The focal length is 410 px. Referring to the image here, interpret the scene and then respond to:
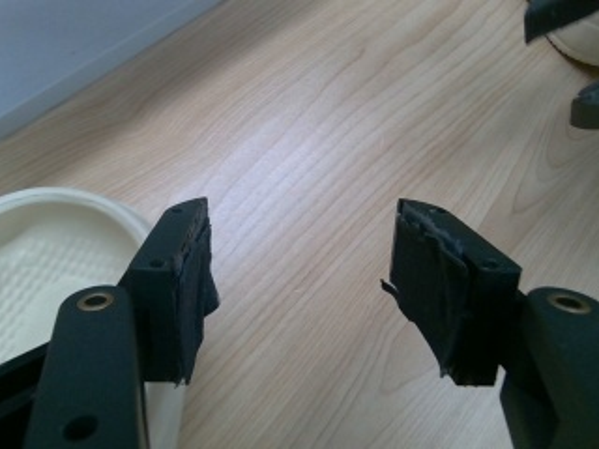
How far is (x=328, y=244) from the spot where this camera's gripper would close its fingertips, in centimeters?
9.2

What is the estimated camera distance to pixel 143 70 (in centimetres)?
21.3

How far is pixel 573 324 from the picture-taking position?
0.225 feet

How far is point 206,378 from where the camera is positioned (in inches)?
6.56

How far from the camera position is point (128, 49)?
0.682 ft

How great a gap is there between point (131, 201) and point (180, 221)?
4.21 inches

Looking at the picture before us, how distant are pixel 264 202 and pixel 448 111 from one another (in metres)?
0.132

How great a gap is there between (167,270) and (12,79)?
0.580 feet

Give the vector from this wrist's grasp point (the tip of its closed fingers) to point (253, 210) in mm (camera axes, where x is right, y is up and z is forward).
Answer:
(-22, 9, 87)

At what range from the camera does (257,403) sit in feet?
0.552

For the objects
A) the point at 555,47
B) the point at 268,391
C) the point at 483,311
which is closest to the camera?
the point at 483,311

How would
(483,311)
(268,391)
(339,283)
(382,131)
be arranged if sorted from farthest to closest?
(382,131) → (339,283) → (268,391) → (483,311)

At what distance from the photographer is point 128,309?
6.7 cm

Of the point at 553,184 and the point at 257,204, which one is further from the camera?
the point at 553,184

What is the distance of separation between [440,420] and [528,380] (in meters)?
0.130

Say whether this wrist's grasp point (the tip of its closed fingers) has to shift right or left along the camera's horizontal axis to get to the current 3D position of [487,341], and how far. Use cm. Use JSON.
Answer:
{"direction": "right", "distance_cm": 3.6}

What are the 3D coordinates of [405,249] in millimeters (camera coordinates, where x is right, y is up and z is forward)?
(25, -6, 101)

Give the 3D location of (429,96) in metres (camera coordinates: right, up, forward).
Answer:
(0.078, 0.078, 0.255)

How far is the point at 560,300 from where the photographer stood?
0.245 ft

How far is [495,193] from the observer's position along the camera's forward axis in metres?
0.239

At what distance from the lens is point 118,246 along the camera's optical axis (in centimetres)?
13.5

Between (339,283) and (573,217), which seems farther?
(573,217)

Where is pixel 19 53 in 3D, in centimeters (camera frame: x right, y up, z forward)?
(-14.0, 8.6, 18.9)

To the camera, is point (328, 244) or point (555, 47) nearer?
point (328, 244)

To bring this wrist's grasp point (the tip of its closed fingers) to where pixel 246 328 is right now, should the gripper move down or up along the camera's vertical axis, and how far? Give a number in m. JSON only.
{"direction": "down", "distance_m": 0.044}

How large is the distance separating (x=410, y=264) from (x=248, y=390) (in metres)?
0.104

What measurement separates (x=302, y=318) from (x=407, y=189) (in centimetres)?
9.3
